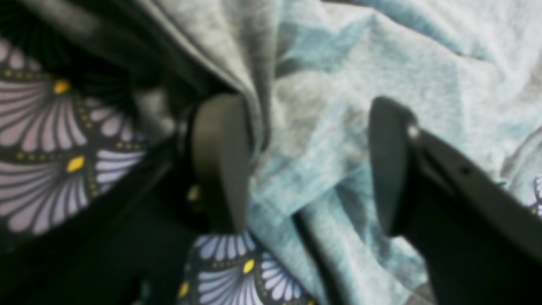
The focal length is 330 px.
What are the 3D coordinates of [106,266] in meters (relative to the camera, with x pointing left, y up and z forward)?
(0.030, -0.021, 0.065)

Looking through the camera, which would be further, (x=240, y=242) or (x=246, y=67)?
(x=240, y=242)

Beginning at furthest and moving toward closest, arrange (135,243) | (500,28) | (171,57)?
1. (500,28)
2. (171,57)
3. (135,243)

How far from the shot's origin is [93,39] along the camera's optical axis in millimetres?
121

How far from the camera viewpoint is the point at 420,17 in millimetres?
169

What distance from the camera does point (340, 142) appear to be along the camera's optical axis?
0.128 metres

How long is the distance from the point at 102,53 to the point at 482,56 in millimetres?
201

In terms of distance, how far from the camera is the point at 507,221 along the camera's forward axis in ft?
0.191

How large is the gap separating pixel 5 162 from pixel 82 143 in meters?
0.022

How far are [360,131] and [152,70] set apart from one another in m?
0.080

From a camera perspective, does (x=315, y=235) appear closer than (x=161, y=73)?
No

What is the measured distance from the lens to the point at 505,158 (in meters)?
0.207

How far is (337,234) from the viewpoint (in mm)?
154

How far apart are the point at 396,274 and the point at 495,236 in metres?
0.127

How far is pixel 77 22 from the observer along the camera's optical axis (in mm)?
119

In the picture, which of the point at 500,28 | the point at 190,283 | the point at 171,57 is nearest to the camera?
the point at 171,57

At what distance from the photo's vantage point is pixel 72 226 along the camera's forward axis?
0.222ft

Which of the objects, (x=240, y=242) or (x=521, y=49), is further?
(x=521, y=49)

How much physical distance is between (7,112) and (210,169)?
78 mm

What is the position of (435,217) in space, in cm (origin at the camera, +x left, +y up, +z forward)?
(-4.0, -1.6, 7.6)

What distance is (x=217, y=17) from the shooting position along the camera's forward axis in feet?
0.358

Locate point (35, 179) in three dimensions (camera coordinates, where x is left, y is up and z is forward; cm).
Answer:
(7.7, -0.9, 11.9)

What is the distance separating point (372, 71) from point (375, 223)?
76mm
